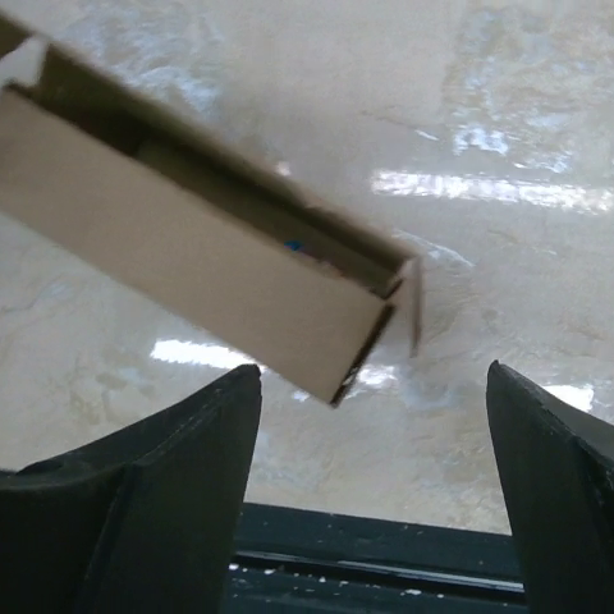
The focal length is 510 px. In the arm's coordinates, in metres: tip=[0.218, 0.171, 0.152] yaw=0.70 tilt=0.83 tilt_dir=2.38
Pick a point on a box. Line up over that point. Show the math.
Box: at (88, 160)
Spot straight below the gripper: (403, 332)
Gap right in the picture ≈ -0.119 m
Gap up in the picture ≈ 0.076 m
Picture right, in the arm's axes = (cos(yaw), sin(yaw)) = (cos(0.70), sin(0.70)) = (0.765, 0.644)
Picture up, in the arm's axes = (-sin(yaw), cos(yaw)) = (-0.644, 0.765)
Move = gap right × picture right + gap up × picture up = -0.119 × (0.765, 0.644) + 0.076 × (-0.644, 0.765) = (-0.140, -0.018) m
Goal = tip + move = (0.218, 0.171) + (-0.140, -0.018) = (0.078, 0.153) m
Length of the move = √((-0.140)² + (-0.018)²) = 0.141 m
Already lined up (within 0.02 m)? 0.141 ≥ 0.02, so no
